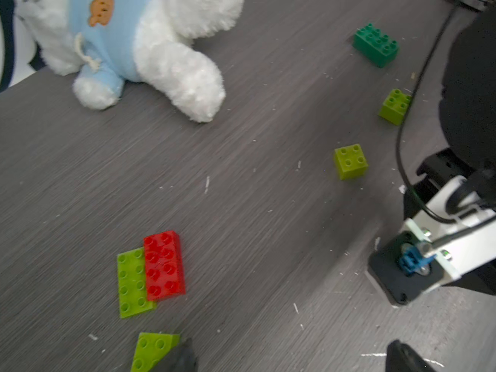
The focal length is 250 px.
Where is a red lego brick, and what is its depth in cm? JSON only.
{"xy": [162, 245], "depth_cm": 26.5}
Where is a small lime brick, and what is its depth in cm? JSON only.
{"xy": [350, 160], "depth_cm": 30.1}
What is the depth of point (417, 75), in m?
0.376
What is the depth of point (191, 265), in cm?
27.7
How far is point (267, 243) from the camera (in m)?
0.285
